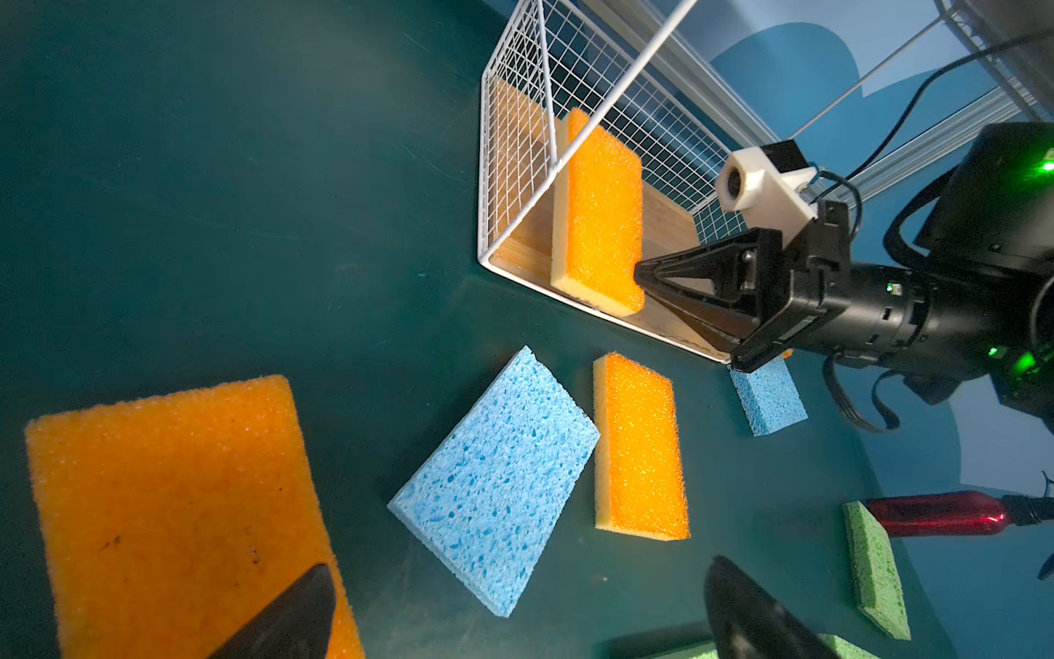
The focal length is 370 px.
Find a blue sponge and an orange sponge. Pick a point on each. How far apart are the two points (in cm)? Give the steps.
Blue sponge: pixel (481, 502), depth ≈ 18.3 cm
Orange sponge: pixel (173, 488), depth ≈ 12.2 cm
Offset across the image ≈ 9.9 cm
Depth offset = 18.3 - 12.2 = 6.1 cm
Total distance = √(offset across the image² + depth offset²) = √(9.9² + 6.1²) = 11.6 cm
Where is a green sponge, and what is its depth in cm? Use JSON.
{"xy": [876, 580], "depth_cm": 40.6}
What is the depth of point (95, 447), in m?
0.116
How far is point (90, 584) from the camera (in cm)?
10.5
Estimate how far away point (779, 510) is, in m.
0.371
